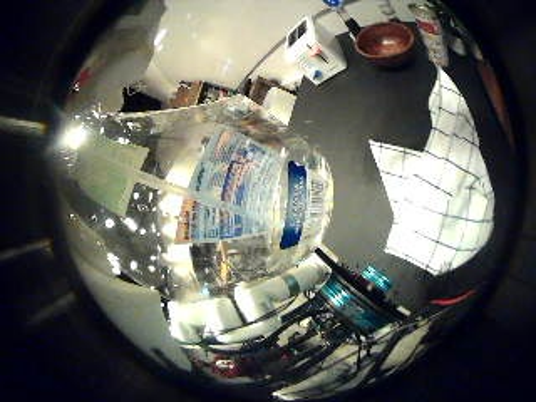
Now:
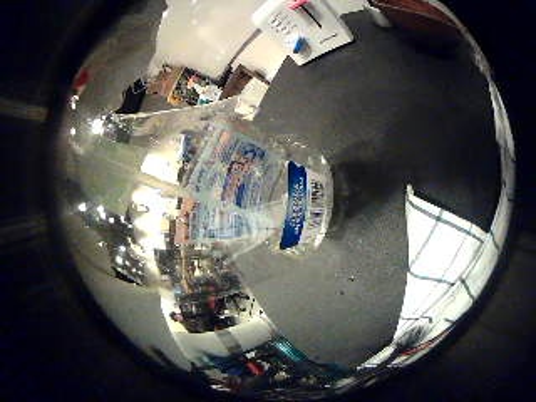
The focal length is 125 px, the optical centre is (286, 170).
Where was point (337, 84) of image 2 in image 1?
[340, 99]
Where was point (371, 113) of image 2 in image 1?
[356, 114]
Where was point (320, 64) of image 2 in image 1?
[329, 85]
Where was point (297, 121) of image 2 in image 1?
[321, 121]
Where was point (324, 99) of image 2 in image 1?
[334, 108]
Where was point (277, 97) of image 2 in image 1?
[305, 107]
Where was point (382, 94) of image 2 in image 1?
[361, 104]
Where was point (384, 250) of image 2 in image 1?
[369, 168]
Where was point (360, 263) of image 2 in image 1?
[361, 177]
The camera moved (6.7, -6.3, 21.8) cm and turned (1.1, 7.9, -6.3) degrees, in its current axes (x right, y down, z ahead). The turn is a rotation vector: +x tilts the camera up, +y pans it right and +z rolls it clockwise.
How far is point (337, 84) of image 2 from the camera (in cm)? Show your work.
Match in image 1: (340, 99)
Lens distortion: too large to triangulate
Depth by eye ≈ 18.8 cm
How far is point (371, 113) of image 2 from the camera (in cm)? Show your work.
Match in image 1: (356, 114)
Lens distortion: too large to triangulate
Depth by eye ≈ 14.0 cm
